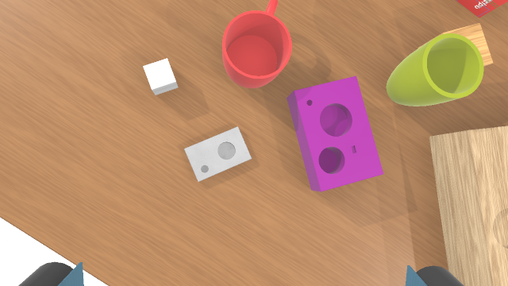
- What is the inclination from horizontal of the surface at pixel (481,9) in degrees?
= 90
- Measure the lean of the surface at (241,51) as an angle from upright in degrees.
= 90
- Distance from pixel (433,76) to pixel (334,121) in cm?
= 13.5
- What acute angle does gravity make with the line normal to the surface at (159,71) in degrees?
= 0
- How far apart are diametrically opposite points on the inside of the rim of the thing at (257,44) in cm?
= 6.9
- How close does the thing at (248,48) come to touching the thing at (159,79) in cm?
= 5.7
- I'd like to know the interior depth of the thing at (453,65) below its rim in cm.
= 9.0
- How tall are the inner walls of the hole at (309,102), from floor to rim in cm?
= 0.5
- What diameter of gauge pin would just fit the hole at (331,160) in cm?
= 3.1
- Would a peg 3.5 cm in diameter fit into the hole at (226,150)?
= no
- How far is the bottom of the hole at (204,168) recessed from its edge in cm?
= 0.5
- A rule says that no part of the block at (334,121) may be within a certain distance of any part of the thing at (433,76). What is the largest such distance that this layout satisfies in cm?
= 4.3
